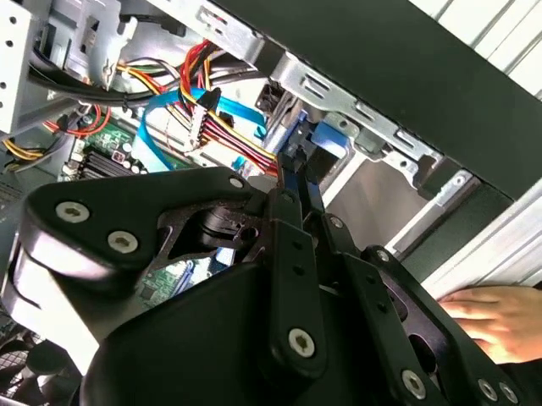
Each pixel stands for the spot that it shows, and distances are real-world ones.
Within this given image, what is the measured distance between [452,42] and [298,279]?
0.11 m

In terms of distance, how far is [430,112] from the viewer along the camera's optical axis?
0.440 ft

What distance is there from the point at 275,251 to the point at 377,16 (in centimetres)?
9.3

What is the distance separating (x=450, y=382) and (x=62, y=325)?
0.304ft

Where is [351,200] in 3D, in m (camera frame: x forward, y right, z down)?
(0.304, 0.074, -0.001)

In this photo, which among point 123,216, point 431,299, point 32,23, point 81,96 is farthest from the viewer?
point 81,96

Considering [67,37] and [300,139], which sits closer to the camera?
[300,139]

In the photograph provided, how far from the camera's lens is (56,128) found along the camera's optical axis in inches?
10.86

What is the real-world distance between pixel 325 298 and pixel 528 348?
41.9cm

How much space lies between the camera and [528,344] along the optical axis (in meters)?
0.37

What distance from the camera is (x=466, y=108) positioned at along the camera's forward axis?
0.433 ft

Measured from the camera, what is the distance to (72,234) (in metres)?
0.07

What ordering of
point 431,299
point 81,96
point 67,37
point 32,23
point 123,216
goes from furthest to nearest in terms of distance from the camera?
point 67,37 > point 81,96 > point 32,23 > point 431,299 > point 123,216

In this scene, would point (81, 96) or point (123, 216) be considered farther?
point (81, 96)

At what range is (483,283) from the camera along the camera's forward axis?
1.293ft

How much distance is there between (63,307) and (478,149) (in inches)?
6.09

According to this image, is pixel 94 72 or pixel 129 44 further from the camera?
pixel 129 44

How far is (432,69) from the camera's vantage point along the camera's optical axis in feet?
0.41

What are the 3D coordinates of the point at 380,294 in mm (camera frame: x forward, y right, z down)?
(90, 30, 25)

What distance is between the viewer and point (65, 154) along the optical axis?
33.7 cm

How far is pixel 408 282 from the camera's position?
112 mm

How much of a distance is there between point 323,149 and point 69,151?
0.935 ft

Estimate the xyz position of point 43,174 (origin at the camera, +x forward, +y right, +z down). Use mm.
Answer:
(347, -237, -28)
